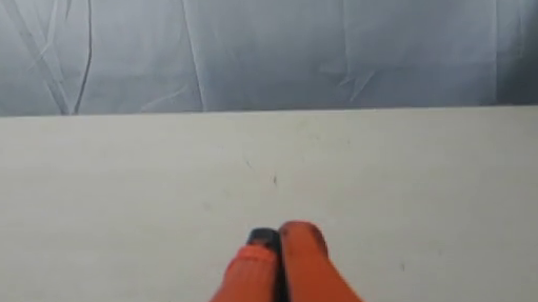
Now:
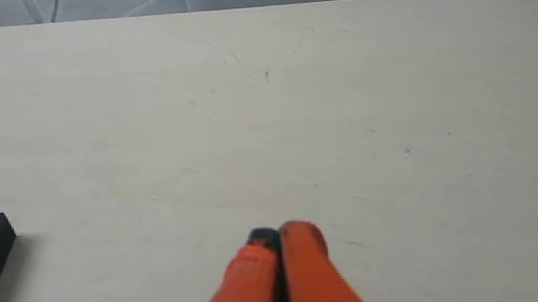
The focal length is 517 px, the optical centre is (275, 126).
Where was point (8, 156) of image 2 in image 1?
[37, 251]
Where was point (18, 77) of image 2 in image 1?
[47, 171]
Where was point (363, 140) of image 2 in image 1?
[362, 253]
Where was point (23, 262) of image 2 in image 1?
out of view
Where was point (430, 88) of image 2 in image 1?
[423, 205]
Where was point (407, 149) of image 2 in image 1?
[402, 266]
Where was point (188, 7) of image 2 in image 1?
[204, 106]
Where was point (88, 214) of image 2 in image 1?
out of view
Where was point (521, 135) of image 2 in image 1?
[504, 257]
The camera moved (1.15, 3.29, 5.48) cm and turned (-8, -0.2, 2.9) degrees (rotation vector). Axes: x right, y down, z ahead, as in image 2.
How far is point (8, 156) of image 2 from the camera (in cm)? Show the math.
Match in image 1: (37, 251)
Lens distortion: small
Without the rotation = (37, 251) rotated by (8, 0.2, -2.9) degrees = (50, 188)
Parallax in x = 50 − 8 = 42 px
Pixels from centre = 50 − 275 = -225 px
Depth = (focal length × move right − pixels from centre × move ahead) ÷ parallax = (517 × 1.15 − (-225) × 5.48) ÷ 42 = (594.55 − (-1233)) ÷ 42 = 1827.55 ÷ 42 = 43.5 cm
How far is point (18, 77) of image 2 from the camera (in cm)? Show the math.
Match in image 1: (47, 171)
Lens distortion: small
Without the rotation = (47, 171) rotated by (8, 0.2, -2.9) degrees = (51, 110)
Parallax in x = 51 − 18 = 33 px
Pixels from centre = 51 − 275 = -224 px
Depth = (focal length × move right − pixels from centre × move ahead) ÷ parallax = (517 × 1.15 − (-224) × 5.48) ÷ 33 = (594.55 − (-1227.52)) ÷ 33 = 1822.07 ÷ 33 = 55.2 cm
